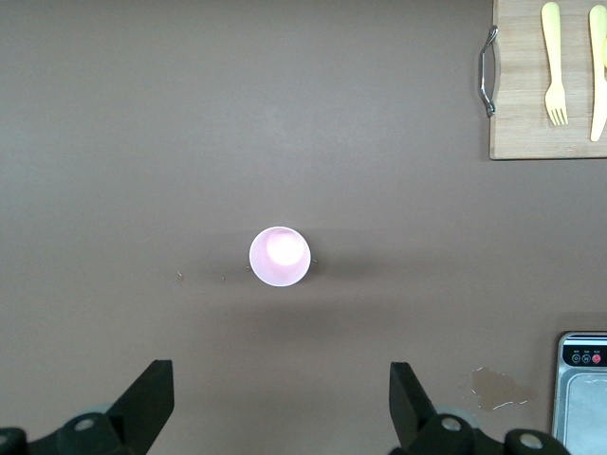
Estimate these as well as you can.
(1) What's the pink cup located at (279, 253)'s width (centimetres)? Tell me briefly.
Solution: In reality, the pink cup located at (279, 253) is 8.4 cm wide.
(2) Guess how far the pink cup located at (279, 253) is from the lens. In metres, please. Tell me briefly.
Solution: The z-distance from the camera to the pink cup located at (279, 253) is 0.528 m.
